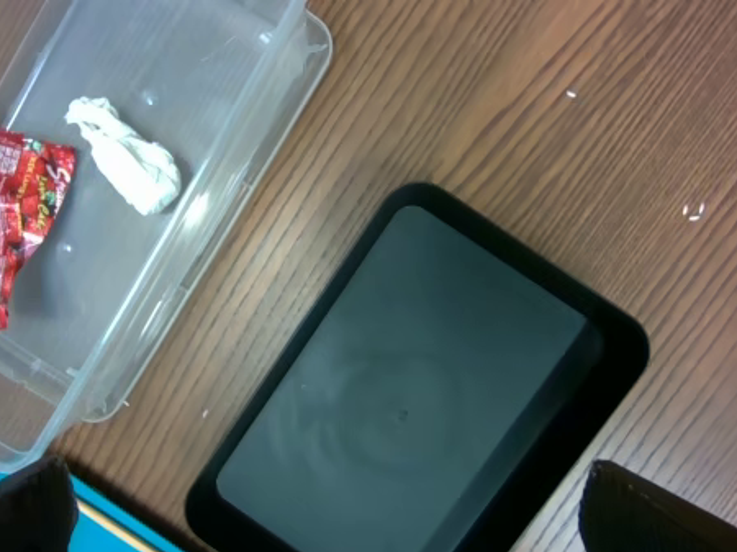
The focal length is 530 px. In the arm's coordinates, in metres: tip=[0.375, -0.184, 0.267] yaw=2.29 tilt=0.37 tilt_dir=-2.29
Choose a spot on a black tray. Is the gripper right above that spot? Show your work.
Black tray: pixel (420, 369)
Going straight down, the gripper lands at: (347, 320)
Offset right in the picture ≈ 0.050 m
Offset up in the picture ≈ -0.033 m
Picture right, in the arm's axes = (cos(yaw), sin(yaw)) = (cos(2.29), sin(2.29)) = (-0.659, 0.752)
Picture up, in the arm's axes = (-sin(yaw), cos(yaw)) = (-0.752, -0.659)
Move = offset right × picture right + offset up × picture up = 0.050 × (-0.659, 0.752) + (-0.033) × (-0.752, -0.659) = (-0.008, 0.059) m
Goal = tip + move = (0.375, -0.184) + (-0.008, 0.059) = (0.367, -0.125) m
Distance to move = √((-0.008)² + 0.059²) = 0.060 m
Lined up (within 0.02 m)? 0.060 ≥ 0.02, so no
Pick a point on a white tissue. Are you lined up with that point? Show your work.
White tissue: pixel (126, 151)
Going straight down, the gripper lands at: (347, 320)
Offset right in the picture ≈ -0.138 m
Offset up in the picture ≈ 0.109 m
Picture right, in the arm's axes = (cos(yaw), sin(yaw)) = (cos(2.29), sin(2.29)) = (-0.659, 0.752)
Picture up, in the arm's axes = (-sin(yaw), cos(yaw)) = (-0.752, -0.659)
Move = offset right × picture right + offset up × picture up = -0.138 × (-0.659, 0.752) + 0.109 × (-0.752, -0.659) = (0.009, -0.176) m
Goal = tip + move = (0.375, -0.184) + (0.009, -0.176) = (0.384, -0.360) m
Distance to move = √(0.009² + (-0.176)²) = 0.176 m
Lined up (within 0.02 m)? 0.176 ≥ 0.02, so no
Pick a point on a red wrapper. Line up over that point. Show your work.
Red wrapper: pixel (12, 207)
Going straight down, the gripper lands at: (347, 320)
Offset right in the picture ≈ -0.222 m
Offset up in the picture ≈ 0.076 m
Picture right, in the arm's axes = (cos(yaw), sin(yaw)) = (cos(2.29), sin(2.29)) = (-0.659, 0.752)
Picture up, in the arm's axes = (-sin(yaw), cos(yaw)) = (-0.752, -0.659)
Move = offset right × picture right + offset up × picture up = -0.222 × (-0.659, 0.752) + 0.076 × (-0.752, -0.659) = (0.089, -0.217) m
Goal = tip + move = (0.375, -0.184) + (0.089, -0.217) = (0.464, -0.401) m
Distance to move = √(0.089² + (-0.217)²) = 0.235 m
Lined up to begin with (within 0.02 m)? 0.235 ≥ 0.02, so no
